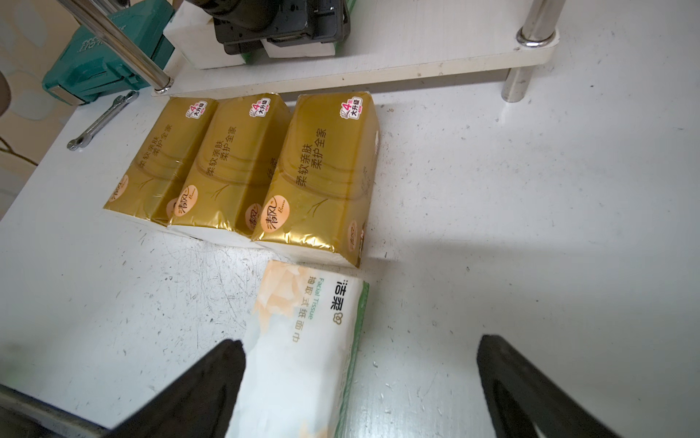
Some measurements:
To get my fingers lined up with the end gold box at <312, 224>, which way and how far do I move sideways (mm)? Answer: left: 37 mm
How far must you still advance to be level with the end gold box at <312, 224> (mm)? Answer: 117 mm
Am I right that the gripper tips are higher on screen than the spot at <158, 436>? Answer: yes
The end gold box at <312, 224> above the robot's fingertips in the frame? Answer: yes
